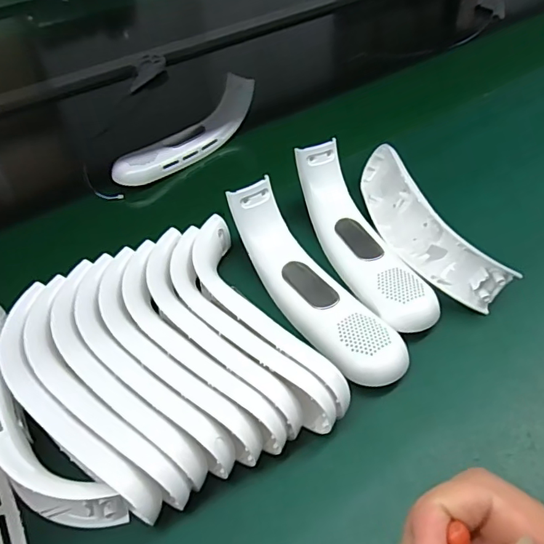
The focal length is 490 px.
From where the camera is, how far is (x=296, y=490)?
0.297 m

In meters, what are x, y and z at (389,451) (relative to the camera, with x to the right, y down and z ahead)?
(0.074, 0.113, 0.307)

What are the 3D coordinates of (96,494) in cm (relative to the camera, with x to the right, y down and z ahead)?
(-9.7, 12.3, 27.1)

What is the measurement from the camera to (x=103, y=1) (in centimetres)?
117.6

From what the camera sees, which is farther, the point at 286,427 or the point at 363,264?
the point at 363,264

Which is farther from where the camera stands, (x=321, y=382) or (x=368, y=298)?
(x=368, y=298)

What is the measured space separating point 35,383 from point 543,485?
1.043 ft

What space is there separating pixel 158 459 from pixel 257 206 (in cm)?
22.5

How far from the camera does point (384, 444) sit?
310 mm

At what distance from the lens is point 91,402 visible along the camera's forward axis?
295 mm

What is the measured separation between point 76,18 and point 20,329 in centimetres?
108.2

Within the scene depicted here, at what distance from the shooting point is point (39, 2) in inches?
42.95

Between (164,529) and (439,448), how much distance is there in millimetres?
175

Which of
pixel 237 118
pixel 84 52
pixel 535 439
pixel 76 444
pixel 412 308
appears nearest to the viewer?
pixel 76 444

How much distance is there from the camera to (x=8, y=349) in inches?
12.91

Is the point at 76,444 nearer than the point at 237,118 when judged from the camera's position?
Yes

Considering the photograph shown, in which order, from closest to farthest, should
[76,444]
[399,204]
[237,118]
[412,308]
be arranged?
1. [76,444]
2. [412,308]
3. [399,204]
4. [237,118]

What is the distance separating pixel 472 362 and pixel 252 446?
17.7cm

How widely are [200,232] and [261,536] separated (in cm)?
23.1

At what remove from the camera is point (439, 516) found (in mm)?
170

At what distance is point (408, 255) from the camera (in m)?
0.411

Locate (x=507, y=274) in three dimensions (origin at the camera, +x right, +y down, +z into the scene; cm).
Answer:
(17.9, 0.2, 37.1)

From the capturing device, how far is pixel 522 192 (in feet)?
1.685
